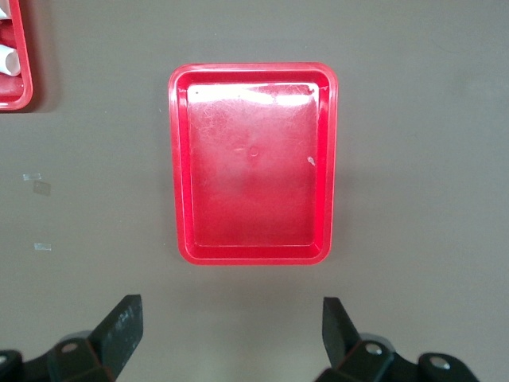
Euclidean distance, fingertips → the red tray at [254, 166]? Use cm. 38.2 centimeters
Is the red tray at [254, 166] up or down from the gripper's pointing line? up
